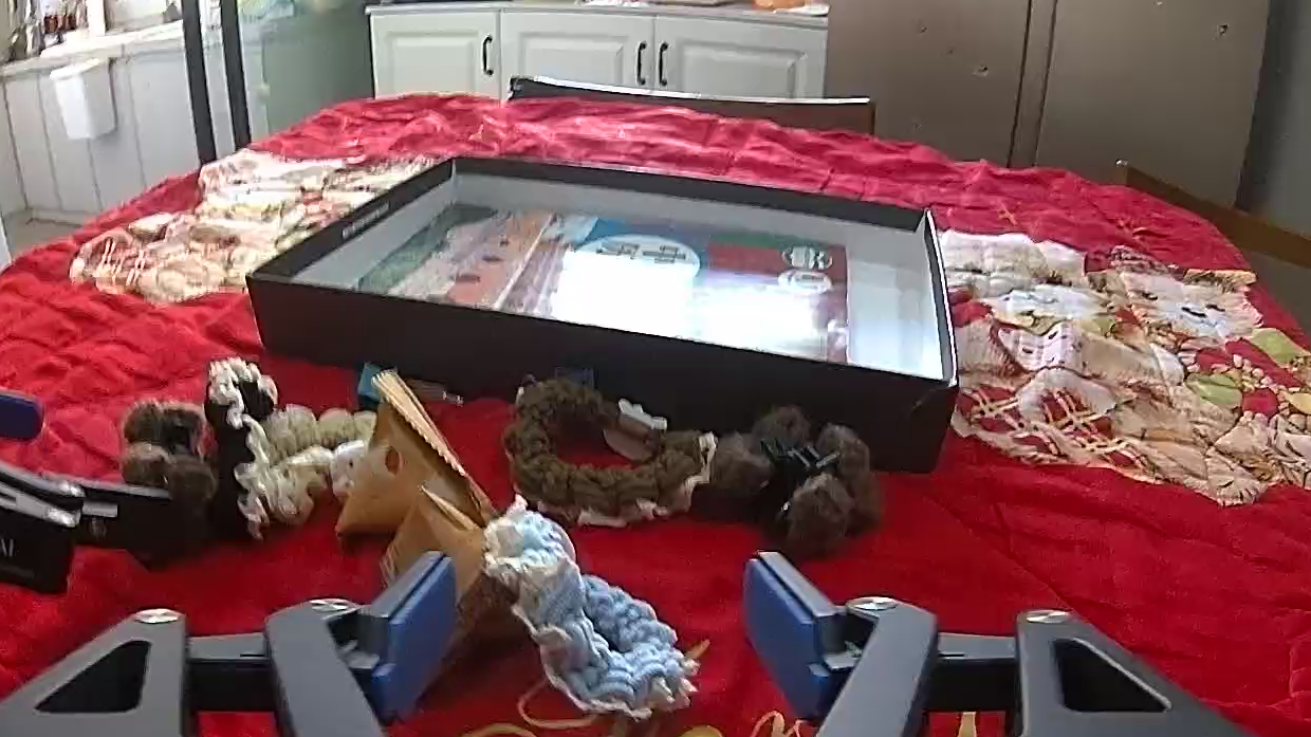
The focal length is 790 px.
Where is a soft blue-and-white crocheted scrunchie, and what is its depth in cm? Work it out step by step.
Position in the image: (596, 619)
Edge pixels: (483, 527), (668, 712)
Size in pixels = sqrt((668 - 483)^2 + (712 - 527)^2) = 262 px
Physical size ≈ 6.8 cm
Distance from the camera = focal length * physical size / size in pixels = 790 * 6.8 / 262 = 20.5 cm
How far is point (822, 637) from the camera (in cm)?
9.3
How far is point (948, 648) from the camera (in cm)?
8.7
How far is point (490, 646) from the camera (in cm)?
21.5
